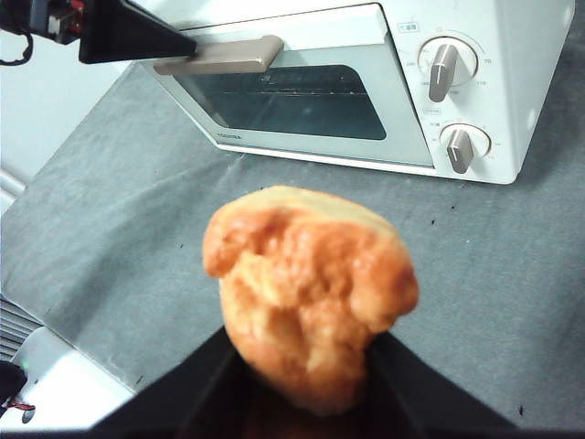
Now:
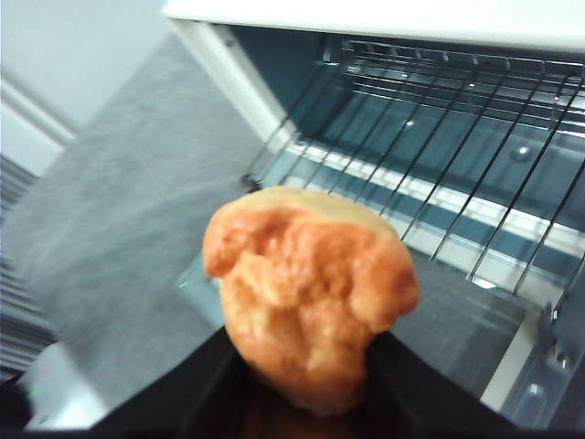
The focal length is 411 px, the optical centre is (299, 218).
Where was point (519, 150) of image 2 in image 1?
hidden
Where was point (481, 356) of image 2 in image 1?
hidden
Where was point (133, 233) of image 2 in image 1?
[103, 229]
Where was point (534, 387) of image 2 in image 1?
hidden
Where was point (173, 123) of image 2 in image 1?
[129, 143]
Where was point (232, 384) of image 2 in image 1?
on the gripper
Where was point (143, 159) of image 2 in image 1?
[106, 174]
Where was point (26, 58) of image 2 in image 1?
out of view
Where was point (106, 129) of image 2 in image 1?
[69, 158]
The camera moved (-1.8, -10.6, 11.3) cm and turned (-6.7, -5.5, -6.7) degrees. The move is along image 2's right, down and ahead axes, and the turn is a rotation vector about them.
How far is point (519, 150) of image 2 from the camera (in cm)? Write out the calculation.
In image 1: hidden, so can't triangulate
Depth by eye: about 31.2 cm
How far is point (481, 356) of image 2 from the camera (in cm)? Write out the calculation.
In image 1: hidden, so can't triangulate
Depth by eye: about 27.6 cm
